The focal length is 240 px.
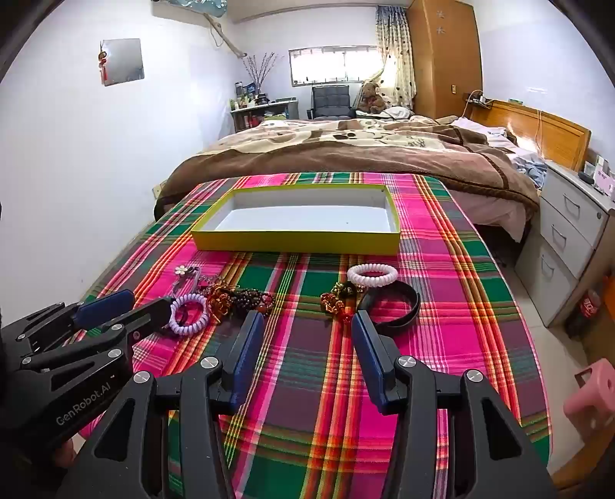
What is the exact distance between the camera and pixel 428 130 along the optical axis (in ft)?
3.749

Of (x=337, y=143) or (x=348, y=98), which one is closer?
(x=337, y=143)

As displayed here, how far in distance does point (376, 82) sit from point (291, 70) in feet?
3.560

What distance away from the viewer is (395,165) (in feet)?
2.480

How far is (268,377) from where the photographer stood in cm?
17.2

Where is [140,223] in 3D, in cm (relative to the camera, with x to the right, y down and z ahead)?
(-120.3, -24.4, 139.8)

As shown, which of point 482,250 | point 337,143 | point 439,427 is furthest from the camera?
point 337,143

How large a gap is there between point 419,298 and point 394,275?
0.110 ft

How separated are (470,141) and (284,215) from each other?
4.452 feet

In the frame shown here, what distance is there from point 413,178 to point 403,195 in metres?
0.106

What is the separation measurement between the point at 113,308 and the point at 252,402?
0.131 metres

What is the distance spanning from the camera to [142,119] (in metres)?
1.219

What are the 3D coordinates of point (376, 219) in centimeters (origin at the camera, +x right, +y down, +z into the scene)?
(10.6, -5.7, 34.3)

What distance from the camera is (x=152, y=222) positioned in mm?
1517

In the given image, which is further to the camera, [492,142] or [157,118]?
[157,118]

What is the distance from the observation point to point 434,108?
1.682m

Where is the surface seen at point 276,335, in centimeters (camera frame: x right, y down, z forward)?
(-2.6, 7.1, 20.6)

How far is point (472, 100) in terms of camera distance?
136.6cm

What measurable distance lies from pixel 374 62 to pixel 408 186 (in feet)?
9.325

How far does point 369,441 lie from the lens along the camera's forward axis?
0.396 feet

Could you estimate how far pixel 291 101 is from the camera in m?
2.404

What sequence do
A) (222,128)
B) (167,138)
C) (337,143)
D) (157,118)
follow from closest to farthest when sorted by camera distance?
(337,143) < (157,118) < (167,138) < (222,128)

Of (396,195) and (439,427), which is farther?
(396,195)
